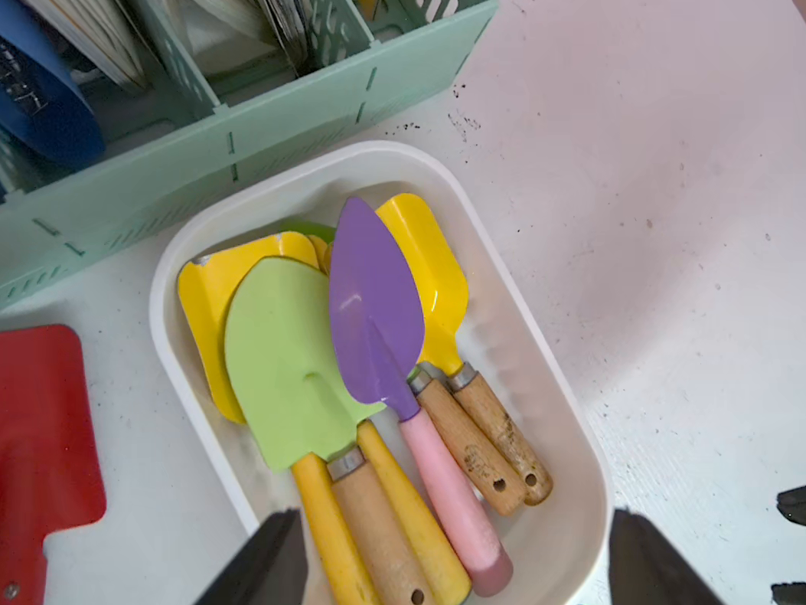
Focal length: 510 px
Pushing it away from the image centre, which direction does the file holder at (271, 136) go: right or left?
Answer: left
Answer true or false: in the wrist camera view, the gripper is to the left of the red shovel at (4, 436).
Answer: false
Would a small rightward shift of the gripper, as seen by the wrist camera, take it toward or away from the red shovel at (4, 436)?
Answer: away from
